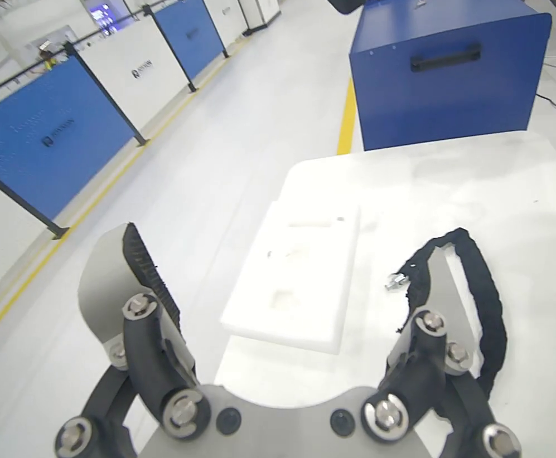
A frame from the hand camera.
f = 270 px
distance from camera to the spot at <42, 243> (centimetres)?
241.2 cm
Say the depth of the blue cabinet seen at <448, 64>. (in centimetres)
54.9 cm
From the camera, how far is the spot at <113, 335> (centimetres)?
8.6 cm
how far away is the spot at <378, 78> from the camera in this shot
(in centimetres)
63.3 cm
Please compare the spot at <218, 240> and the spot at <329, 263> and say which is nearer to the camera.
The spot at <329, 263>
depth from camera for the spot at <134, 331>
(in centimetres)
7.8 cm
Give me the range from the camera to the spot at <381, 188>. (in centimetres)
59.4 cm
